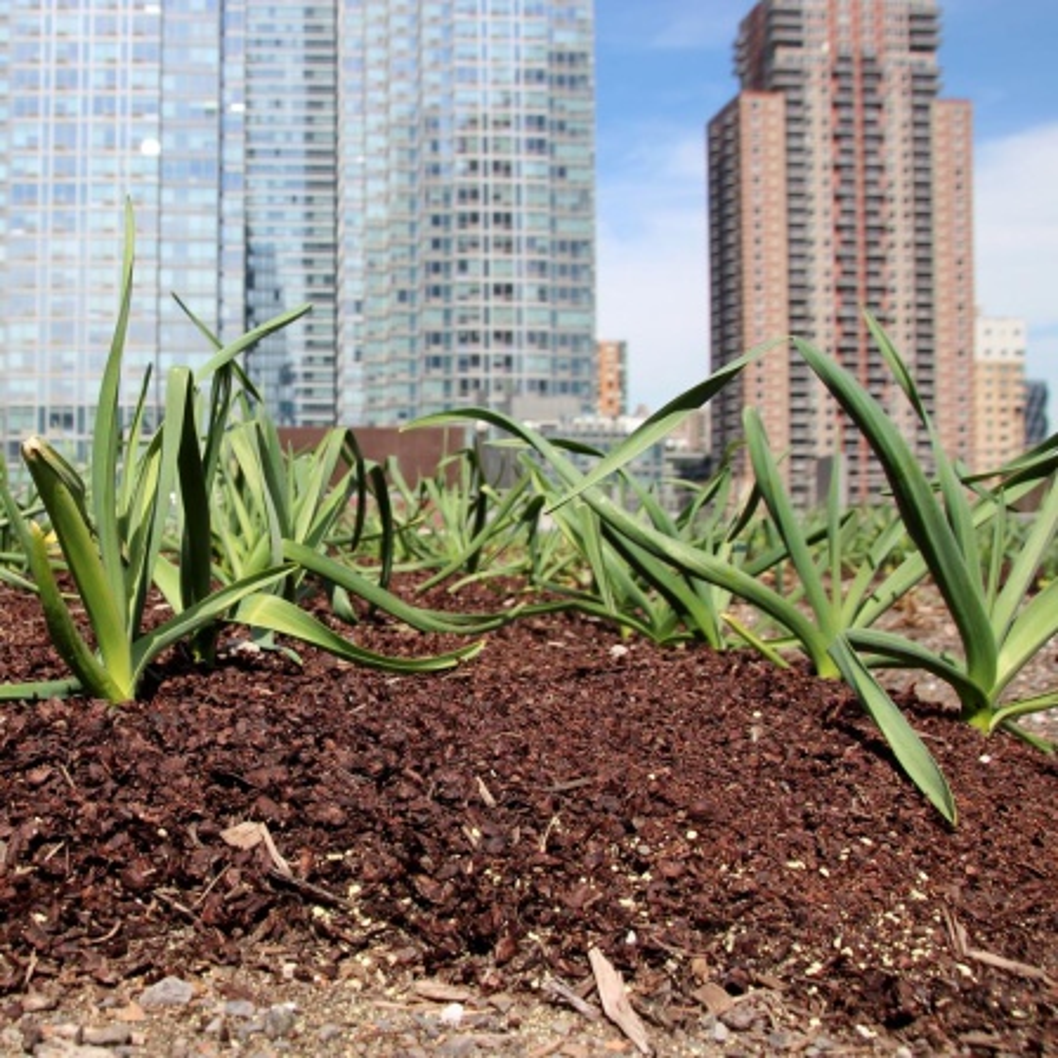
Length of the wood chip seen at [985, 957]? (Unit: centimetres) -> 6.1
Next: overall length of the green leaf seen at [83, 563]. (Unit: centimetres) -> 15.4
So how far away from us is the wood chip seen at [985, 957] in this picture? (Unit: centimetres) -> 95.8
